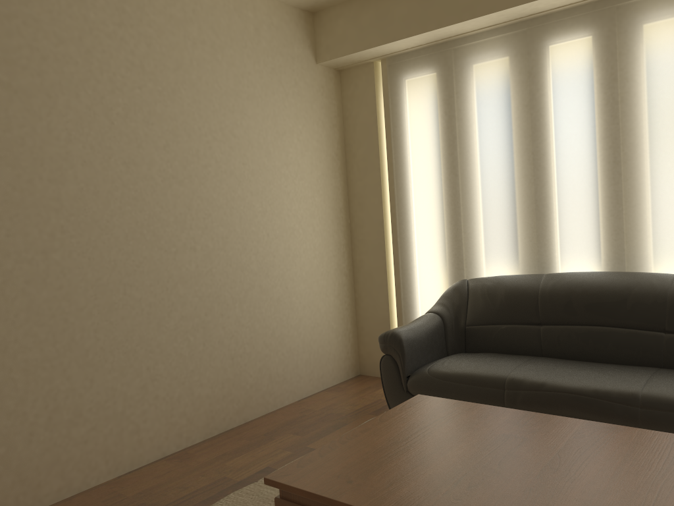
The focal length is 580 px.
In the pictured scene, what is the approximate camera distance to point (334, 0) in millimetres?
4410

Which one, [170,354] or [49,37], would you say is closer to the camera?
[49,37]

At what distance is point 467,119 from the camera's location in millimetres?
4216

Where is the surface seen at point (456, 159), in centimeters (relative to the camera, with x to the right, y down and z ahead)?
(88, -69, 430)

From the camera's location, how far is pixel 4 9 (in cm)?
285

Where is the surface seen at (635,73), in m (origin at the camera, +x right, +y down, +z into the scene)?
(1.80, -1.08, 3.52)

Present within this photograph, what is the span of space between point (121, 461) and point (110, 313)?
2.76 ft

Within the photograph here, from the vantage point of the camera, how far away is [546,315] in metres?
3.55

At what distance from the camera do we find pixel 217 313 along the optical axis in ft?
12.6

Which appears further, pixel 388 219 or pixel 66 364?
pixel 388 219

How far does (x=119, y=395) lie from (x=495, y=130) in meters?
2.98

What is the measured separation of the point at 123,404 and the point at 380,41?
3015 millimetres

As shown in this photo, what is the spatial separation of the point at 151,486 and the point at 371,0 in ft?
11.6

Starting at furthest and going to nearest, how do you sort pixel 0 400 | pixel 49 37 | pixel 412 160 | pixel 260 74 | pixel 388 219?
pixel 388 219 → pixel 412 160 → pixel 260 74 → pixel 49 37 → pixel 0 400

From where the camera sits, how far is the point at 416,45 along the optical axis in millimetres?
4337

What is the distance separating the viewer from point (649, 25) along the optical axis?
345 centimetres

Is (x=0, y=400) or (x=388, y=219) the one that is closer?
(x=0, y=400)

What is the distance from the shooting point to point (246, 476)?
10.4ft

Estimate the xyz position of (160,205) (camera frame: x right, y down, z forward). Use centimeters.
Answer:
(-106, -28, 352)

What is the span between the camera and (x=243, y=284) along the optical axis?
4029 millimetres

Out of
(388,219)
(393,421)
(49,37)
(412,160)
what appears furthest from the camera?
(388,219)

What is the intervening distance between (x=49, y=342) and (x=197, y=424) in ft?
3.69

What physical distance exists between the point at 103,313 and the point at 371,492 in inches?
78.8
